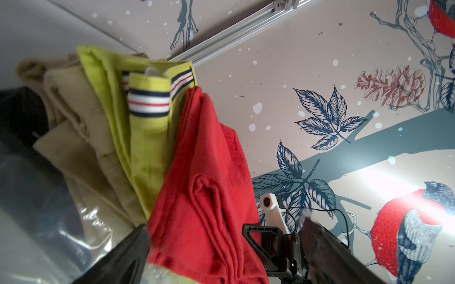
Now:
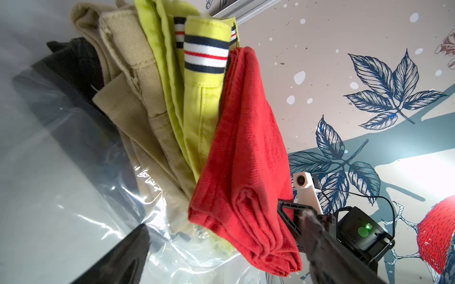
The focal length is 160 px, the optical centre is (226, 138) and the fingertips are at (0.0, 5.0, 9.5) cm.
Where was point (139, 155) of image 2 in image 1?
[85, 196]
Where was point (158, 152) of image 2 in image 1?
[108, 191]
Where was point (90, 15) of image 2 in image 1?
[38, 67]
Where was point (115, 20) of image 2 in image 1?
[61, 76]
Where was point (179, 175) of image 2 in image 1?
[132, 213]
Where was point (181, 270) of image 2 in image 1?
out of view
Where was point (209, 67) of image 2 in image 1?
[151, 113]
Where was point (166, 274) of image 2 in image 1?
out of view
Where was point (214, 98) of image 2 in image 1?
[159, 139]
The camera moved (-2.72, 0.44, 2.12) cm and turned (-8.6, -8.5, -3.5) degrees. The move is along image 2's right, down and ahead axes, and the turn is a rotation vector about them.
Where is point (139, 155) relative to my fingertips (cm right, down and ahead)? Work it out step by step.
Match in image 1: (85, 196)
Lens distortion: small
Without the rotation = (85, 196) rotated by (8.6, 8.5, 3.5) degrees = (124, 159)
Disparity in x = 124 - 139 = -15 px
Pixels from centre = 124 - 226 = -102 px
Depth = (focal length * move right - pixels from centre * move ahead) / disparity = (160 * (-2.72) - (-102) * 2.12) / (-15) = (-435.2 - (-216.24)) / (-15) = -218.96 / (-15) = 14.6 cm
Right of the camera ~ -8.0 cm
Down from the camera ~ 1.4 cm
From the fingertips = (right, down, depth) - fingertips = (-8.0, 1.4, 14.6) - (0.0, 5.0, 9.5) = (-8.0, -3.6, 5.1) cm
Would the fingertips close on that exact spot? no
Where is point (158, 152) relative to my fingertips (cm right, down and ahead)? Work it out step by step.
Match in image 1: (108, 191)
Lens distortion: small
Without the rotation = (108, 191) rotated by (8.6, 8.5, 3.5) degrees = (142, 156)
Disparity in x = 142 - 158 = -16 px
Pixels from centre = 142 - 226 = -84 px
Depth = (focal length * move right - pixels from centre * move ahead) / disparity = (160 * (-2.72) - (-84) * 2.12) / (-16) = (-435.2 - (-178.08)) / (-16) = -257.12 / (-16) = 16.1 cm
Right of the camera = (x - centre x) * depth / focal length = (158 - 226) * 16.1 / 160 = -6.8 cm
Down from the camera = (y - centre y) * depth / focal length = (152 - 138) * 16.1 / 160 = 1.4 cm
From the fingertips = (right, down, depth) - fingertips = (-6.8, 1.4, 16.1) - (0.0, 5.0, 9.5) = (-6.8, -3.6, 6.6) cm
Would the fingertips close on that exact spot? no
